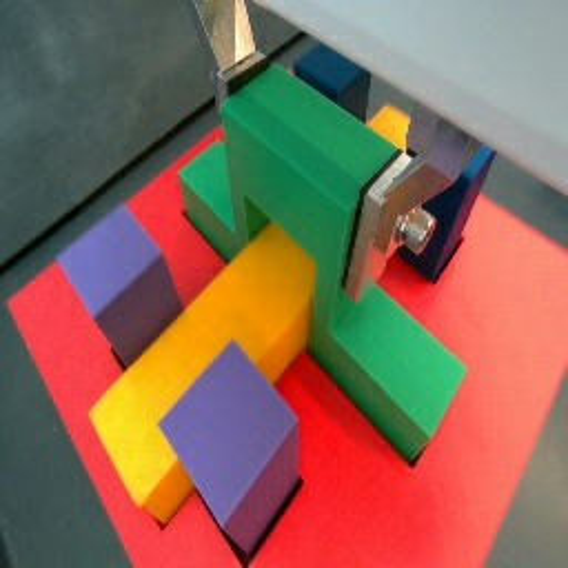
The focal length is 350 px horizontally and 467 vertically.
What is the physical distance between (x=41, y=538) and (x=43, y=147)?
21.6 centimetres

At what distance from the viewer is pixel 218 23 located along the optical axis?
0.422 feet

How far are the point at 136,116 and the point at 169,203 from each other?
0.440 feet

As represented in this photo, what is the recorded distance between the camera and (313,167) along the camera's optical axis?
11.6 centimetres

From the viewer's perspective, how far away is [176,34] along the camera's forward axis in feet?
1.070

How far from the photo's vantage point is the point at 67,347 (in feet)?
0.579

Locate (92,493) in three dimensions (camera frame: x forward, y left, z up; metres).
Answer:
(0.197, 0.106, -0.089)

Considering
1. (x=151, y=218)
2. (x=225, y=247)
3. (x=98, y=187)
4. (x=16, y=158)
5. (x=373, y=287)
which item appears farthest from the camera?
(x=98, y=187)

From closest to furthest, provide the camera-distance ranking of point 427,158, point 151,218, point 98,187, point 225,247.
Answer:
point 427,158
point 225,247
point 151,218
point 98,187

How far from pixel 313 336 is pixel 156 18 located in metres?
0.282

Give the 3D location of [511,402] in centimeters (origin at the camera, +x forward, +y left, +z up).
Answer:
(15.3, -10.4, -3.9)

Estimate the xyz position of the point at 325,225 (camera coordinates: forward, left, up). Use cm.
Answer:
(12.1, -1.7, 1.6)

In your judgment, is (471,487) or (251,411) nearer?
(251,411)

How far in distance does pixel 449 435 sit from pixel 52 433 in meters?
0.224

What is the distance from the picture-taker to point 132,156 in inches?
12.34

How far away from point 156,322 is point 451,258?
15.5cm

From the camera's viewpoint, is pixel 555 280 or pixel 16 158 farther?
pixel 16 158

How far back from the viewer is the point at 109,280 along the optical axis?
0.125 meters

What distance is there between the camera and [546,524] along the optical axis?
0.178m

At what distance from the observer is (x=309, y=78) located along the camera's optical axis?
0.179m

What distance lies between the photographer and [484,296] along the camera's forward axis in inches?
6.99

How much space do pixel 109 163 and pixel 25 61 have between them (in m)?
0.079

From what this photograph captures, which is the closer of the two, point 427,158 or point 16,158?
point 427,158
